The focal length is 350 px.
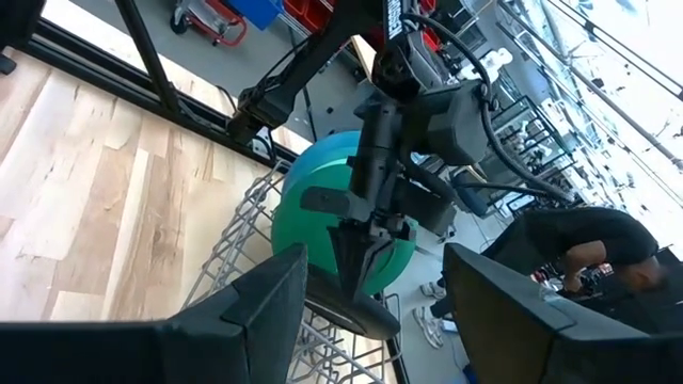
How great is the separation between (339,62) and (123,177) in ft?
13.11

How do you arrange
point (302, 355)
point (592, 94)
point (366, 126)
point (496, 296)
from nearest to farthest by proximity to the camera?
point (496, 296) → point (366, 126) → point (302, 355) → point (592, 94)

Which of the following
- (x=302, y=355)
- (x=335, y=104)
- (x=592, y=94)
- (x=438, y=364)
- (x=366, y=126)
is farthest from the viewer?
(x=592, y=94)

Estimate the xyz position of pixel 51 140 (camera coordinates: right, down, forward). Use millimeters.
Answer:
(-382, -70, 450)

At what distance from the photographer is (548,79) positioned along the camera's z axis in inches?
201.50

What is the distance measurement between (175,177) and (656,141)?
5.63m

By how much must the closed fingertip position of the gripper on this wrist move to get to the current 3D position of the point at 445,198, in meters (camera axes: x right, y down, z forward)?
(0.086, -0.014, 0.216)

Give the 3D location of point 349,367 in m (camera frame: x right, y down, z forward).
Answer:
(0.012, 0.306, 0.608)

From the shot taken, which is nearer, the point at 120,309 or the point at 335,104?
the point at 120,309

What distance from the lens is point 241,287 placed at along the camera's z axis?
0.07 metres

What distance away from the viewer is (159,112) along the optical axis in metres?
0.61

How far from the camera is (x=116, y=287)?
41.0cm

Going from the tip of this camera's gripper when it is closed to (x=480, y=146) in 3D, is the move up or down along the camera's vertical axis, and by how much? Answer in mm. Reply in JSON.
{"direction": "up", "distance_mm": 61}

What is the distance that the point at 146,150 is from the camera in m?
0.55

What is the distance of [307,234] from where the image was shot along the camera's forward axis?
0.46 m

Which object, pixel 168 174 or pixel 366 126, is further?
pixel 168 174

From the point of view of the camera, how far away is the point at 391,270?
46.5 cm

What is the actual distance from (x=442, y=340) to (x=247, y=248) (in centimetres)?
221.8

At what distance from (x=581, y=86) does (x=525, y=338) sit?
20.180 feet

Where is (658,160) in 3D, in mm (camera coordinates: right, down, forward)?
(3984, -420, 4329)

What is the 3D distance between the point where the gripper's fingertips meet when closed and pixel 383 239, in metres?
0.22

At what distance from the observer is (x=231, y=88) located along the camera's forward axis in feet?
7.57

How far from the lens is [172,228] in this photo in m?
0.51

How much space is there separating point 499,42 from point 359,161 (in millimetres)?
5795

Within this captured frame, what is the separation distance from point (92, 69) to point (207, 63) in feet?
6.28

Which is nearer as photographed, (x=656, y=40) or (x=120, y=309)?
(x=120, y=309)

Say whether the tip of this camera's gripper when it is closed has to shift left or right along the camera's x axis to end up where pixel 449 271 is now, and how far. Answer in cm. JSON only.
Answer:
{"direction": "right", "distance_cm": 2.0}
